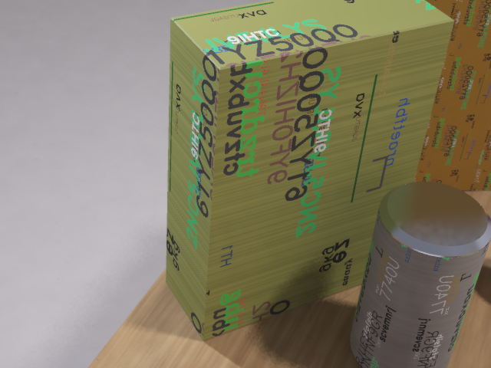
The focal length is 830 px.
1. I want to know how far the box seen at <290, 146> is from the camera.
18.8 inches.
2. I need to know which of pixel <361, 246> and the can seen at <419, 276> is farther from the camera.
Pixel <361, 246>.
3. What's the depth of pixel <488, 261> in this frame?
24.8 inches.
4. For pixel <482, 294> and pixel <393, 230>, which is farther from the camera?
Pixel <482, 294>.
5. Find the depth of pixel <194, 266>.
20.7 inches.
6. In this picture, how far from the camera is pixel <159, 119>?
80.6 inches.
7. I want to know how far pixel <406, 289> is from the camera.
18.7 inches.
